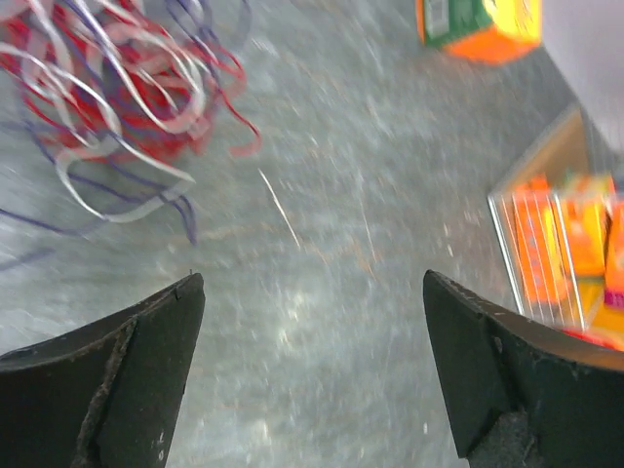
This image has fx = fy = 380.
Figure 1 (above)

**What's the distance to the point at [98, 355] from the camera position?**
3in

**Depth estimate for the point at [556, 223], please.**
18in

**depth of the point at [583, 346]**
3in

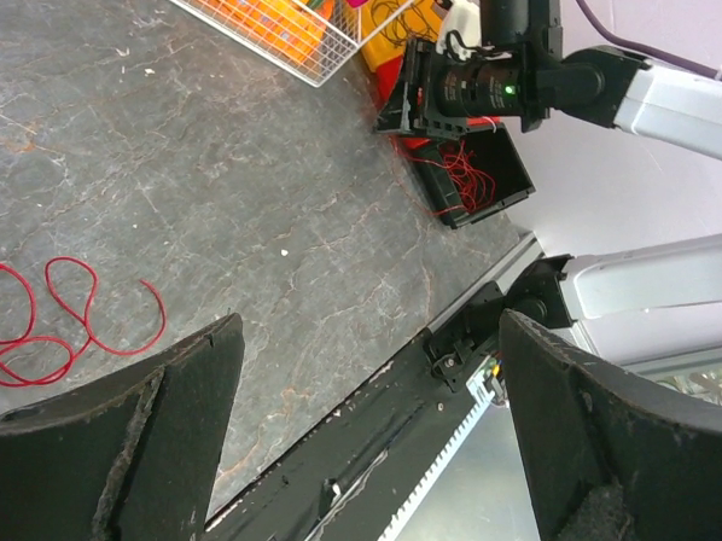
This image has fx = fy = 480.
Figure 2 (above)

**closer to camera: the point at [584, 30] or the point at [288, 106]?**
the point at [288, 106]

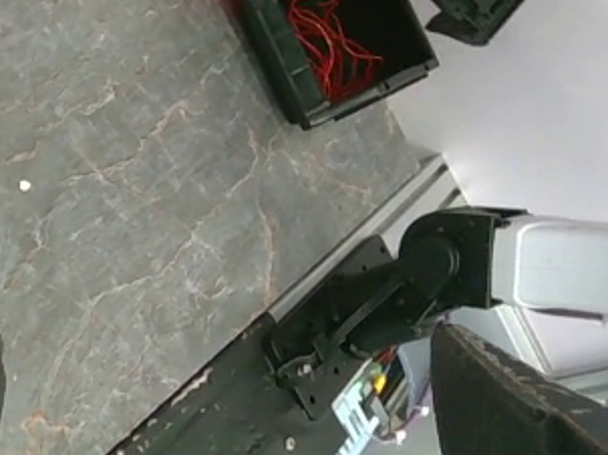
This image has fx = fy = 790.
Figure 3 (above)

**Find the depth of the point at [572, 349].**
35in

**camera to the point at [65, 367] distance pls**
16in

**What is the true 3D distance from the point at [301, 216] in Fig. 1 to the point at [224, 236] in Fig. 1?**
3in

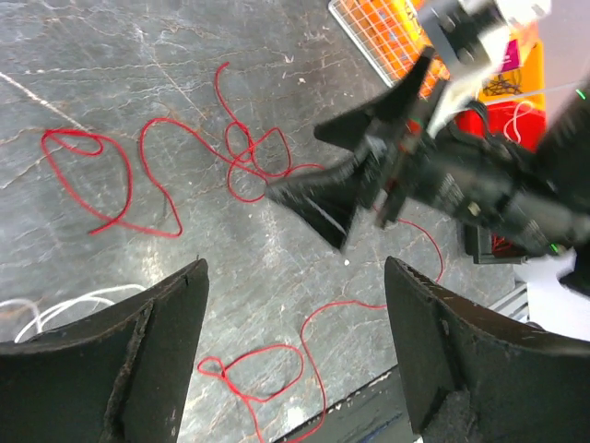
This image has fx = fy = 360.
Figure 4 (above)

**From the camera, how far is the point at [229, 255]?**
13in

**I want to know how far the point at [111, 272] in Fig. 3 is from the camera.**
18in

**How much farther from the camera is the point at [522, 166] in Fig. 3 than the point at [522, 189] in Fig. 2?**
5in

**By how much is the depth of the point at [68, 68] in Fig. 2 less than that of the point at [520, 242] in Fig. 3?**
5in

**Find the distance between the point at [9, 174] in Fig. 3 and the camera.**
17in

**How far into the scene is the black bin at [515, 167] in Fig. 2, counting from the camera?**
28in

